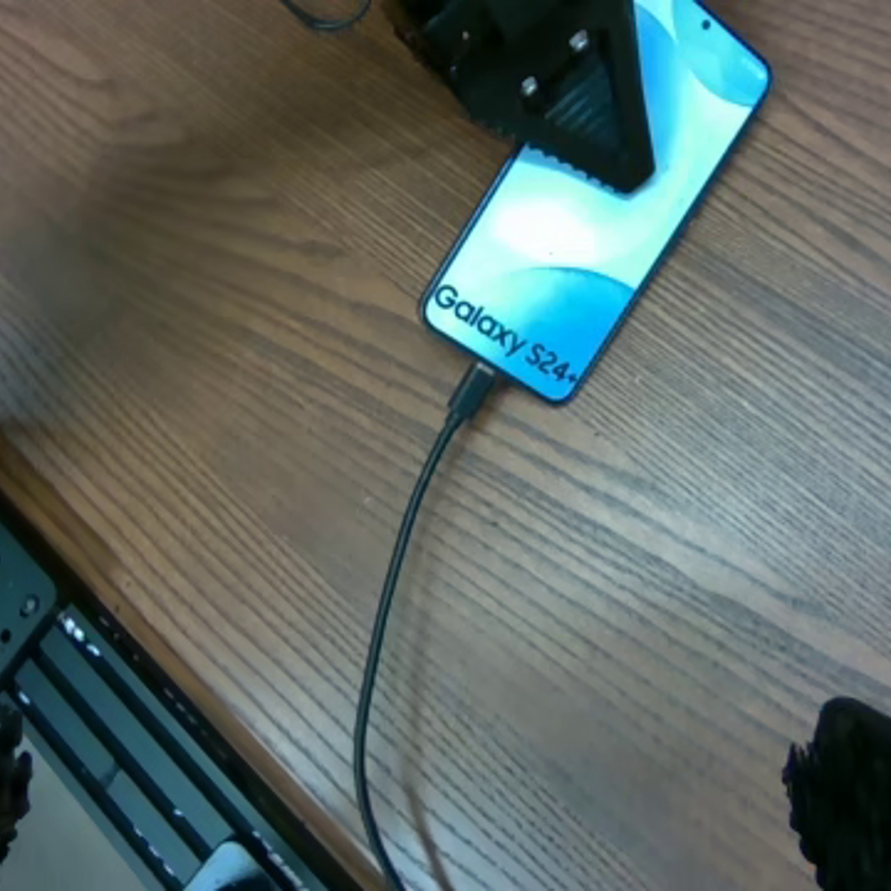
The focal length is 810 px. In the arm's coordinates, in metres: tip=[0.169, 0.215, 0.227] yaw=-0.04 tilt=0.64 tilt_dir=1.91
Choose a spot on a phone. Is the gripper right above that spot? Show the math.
Phone: pixel (565, 243)
Where the gripper would land: (583, 622)
Offset right in the image ≈ -0.002 m
Offset up in the image ≈ 0.152 m
Image right, in the arm's axes = (cos(yaw), sin(yaw)) = (cos(-0.04), sin(-0.04)) = (0.999, -0.040)
Image up, in the arm's axes = (-sin(yaw), cos(yaw)) = (0.040, 0.999)
Move = offset right × image right + offset up × image up = -0.002 × (0.999, -0.040) + 0.152 × (0.040, 0.999) = (0.004, 0.152) m
Target = tip + move = (0.169, 0.215) + (0.004, 0.152) = (0.173, 0.367) m
Distance to move = √(0.004² + 0.152²) = 0.152 m
Lined up (within 0.02 m)? 0.152 ≥ 0.02, so no
